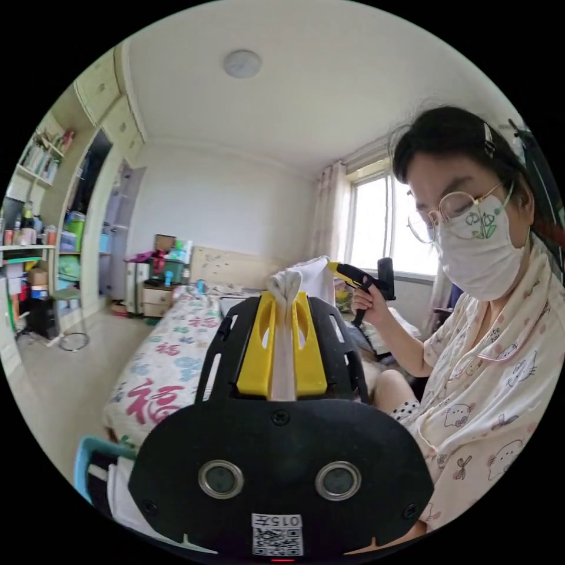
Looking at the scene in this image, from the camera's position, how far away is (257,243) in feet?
12.280

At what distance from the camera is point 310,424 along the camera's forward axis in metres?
0.044

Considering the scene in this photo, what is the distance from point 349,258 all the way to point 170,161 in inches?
188.01

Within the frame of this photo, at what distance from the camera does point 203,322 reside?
147.1cm

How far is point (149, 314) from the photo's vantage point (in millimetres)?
2351

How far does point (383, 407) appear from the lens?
63.0cm

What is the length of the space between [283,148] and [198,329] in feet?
13.470

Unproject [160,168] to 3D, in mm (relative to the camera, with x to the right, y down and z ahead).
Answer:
(-2842, -2760, 2530)

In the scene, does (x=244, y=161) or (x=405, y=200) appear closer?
(x=405, y=200)

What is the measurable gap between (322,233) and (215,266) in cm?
249.9

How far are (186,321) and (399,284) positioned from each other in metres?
2.762

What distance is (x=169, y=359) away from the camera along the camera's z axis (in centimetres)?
77.5

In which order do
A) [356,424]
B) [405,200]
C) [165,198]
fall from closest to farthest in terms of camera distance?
[356,424] < [405,200] < [165,198]

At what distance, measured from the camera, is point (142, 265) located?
2.383m

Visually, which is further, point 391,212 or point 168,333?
point 391,212

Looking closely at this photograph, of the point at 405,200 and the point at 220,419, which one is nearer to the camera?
the point at 220,419

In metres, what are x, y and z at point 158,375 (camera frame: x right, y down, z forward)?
(-0.614, 0.421, 0.599)

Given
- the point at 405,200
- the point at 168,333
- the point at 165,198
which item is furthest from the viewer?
the point at 165,198

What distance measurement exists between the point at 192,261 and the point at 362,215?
377.2 cm

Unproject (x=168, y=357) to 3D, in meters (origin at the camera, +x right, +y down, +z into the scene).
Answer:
(-0.686, 0.403, 0.787)

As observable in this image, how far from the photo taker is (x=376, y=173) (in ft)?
8.842

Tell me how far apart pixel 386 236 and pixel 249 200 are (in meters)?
3.033

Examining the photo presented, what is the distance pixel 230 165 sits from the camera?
3191 millimetres
